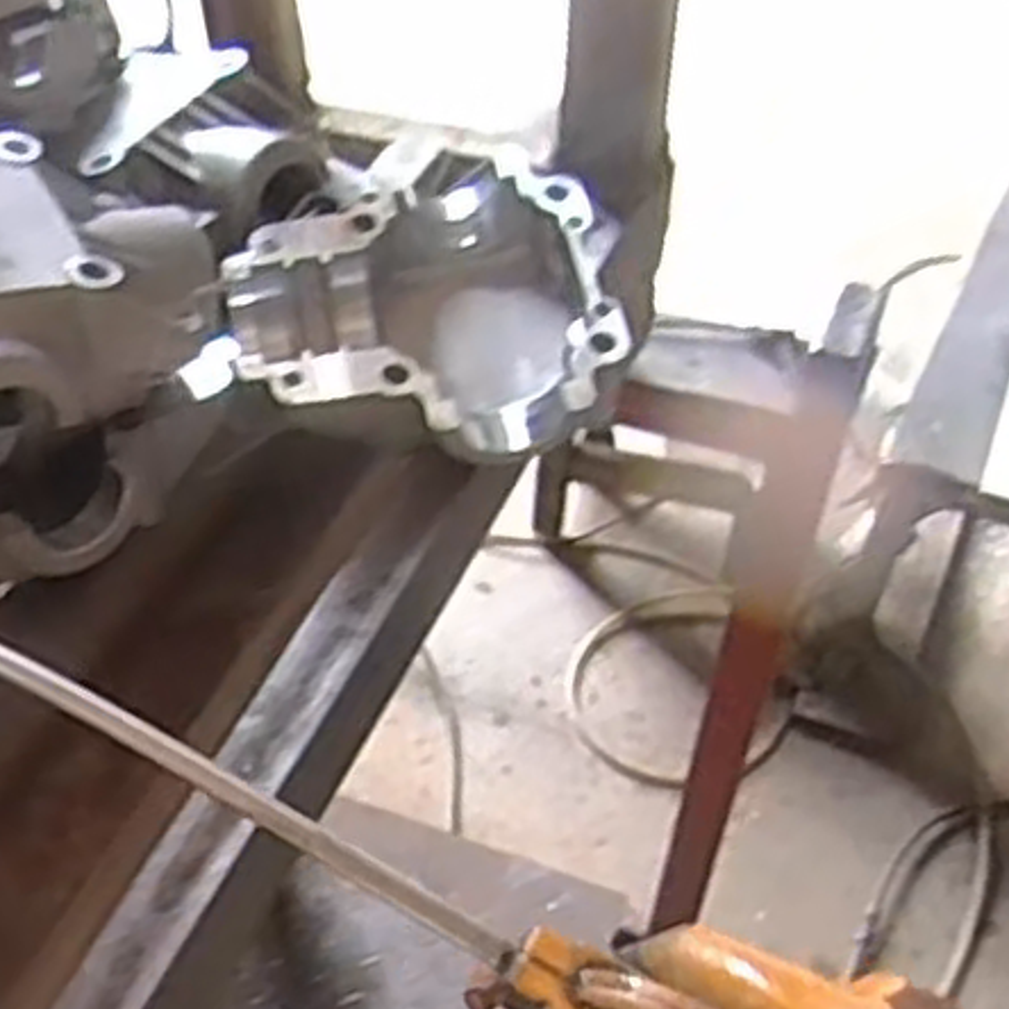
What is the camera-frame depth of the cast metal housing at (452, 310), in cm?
57.5
